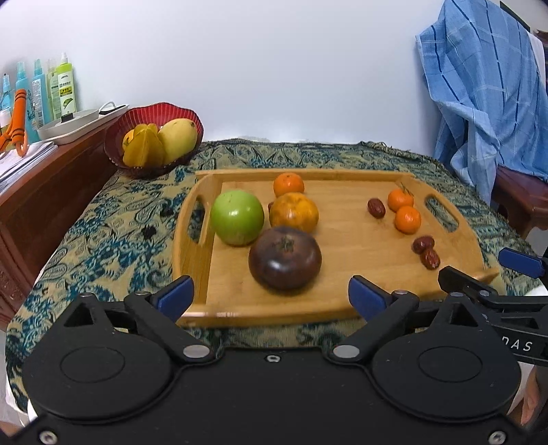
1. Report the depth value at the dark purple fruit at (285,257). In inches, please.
8.2 inches
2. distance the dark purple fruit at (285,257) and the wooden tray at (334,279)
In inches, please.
2.6 inches
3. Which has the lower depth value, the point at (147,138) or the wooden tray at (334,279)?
the wooden tray at (334,279)
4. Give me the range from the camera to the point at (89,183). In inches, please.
16.9 inches
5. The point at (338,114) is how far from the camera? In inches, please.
27.0 inches
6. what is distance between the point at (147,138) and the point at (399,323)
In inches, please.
17.3 inches
